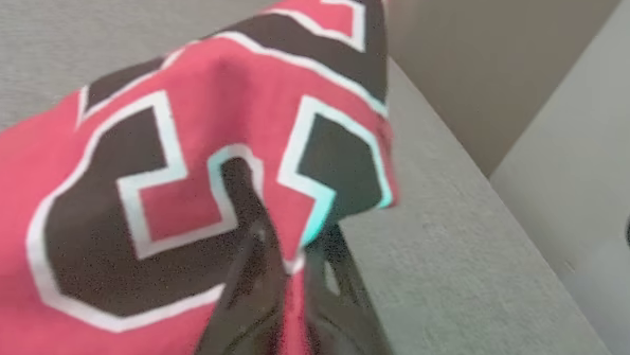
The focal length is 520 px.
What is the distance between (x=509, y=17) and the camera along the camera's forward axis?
42.7cm

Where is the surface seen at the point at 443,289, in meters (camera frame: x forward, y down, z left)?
(0.218, 0.047, -0.053)

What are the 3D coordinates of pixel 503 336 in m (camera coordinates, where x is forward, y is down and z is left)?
(0.210, 0.064, -0.075)

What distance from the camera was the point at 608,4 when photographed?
0.478 m

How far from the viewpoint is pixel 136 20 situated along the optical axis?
288 millimetres

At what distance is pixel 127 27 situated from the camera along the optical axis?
0.281 meters

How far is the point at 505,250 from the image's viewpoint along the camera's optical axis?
24.5 centimetres

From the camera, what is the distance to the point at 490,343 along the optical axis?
0.675 feet

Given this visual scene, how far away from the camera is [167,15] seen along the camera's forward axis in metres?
0.302

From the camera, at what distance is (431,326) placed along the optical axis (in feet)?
0.667

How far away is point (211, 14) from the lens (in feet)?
1.041
